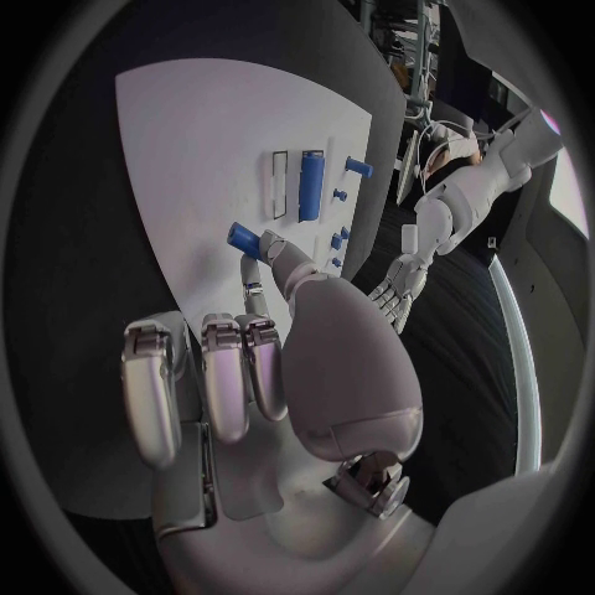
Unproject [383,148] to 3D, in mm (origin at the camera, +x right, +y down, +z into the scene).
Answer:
(255, -337, 362)

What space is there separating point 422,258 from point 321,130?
11.53 inches

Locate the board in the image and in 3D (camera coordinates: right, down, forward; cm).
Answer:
[186,138], at (-7.7, -9.1, 8.4)

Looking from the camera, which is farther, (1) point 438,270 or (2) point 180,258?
(1) point 438,270

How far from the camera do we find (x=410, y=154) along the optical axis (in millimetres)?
958

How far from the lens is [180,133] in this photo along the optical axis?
0.261 feet

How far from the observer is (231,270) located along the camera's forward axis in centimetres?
17.1

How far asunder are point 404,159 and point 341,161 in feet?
4.353

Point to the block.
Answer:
[311, 185]

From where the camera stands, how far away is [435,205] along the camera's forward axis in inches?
9.65

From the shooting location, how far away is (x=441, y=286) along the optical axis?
1131mm

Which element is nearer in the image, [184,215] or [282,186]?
[184,215]

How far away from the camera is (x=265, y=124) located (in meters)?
0.124

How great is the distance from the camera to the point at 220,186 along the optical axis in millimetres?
123

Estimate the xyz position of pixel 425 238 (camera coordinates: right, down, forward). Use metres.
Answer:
(0.274, -0.097, 0.276)

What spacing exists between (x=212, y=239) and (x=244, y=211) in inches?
1.54

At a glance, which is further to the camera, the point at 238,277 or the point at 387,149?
the point at 387,149

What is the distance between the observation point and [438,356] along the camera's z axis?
0.830 meters

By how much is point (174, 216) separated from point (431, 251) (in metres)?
0.415
